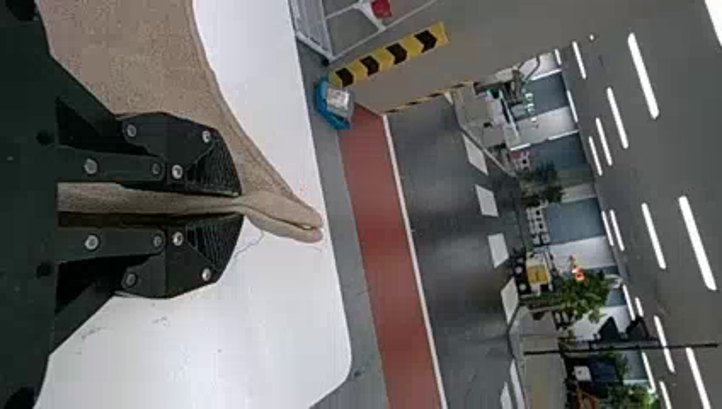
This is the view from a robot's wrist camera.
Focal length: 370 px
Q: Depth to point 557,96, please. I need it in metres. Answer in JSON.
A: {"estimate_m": 13.26}
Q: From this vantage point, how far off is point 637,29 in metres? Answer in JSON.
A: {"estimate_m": 5.03}
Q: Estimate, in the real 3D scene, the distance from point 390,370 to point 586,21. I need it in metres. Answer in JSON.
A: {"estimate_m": 2.48}
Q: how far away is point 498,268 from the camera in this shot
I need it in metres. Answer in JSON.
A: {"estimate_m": 6.60}
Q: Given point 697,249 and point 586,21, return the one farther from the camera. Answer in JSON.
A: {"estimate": "point 697,249"}
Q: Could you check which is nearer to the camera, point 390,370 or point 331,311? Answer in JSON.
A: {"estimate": "point 331,311"}
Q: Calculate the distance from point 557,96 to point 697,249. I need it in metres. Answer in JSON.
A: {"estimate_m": 9.81}
